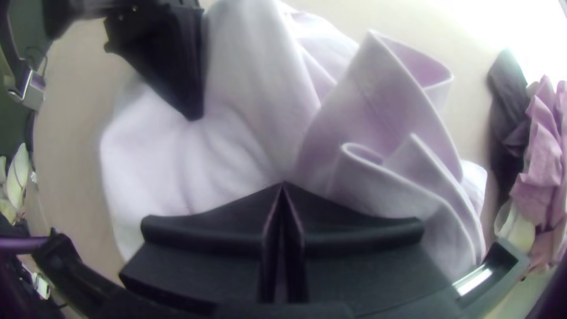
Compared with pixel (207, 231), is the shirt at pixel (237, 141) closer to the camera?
No
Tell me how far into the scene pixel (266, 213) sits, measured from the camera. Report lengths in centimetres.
The camera is 6.2 centimetres from pixel (266, 213).
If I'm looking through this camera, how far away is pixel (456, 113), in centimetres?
I'd say 13.5 centimetres.
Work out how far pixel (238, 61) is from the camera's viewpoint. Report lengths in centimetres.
Depth: 12.5 centimetres.
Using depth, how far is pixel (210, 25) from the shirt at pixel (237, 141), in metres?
Roughly 0.087 metres.
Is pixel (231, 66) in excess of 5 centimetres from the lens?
Yes
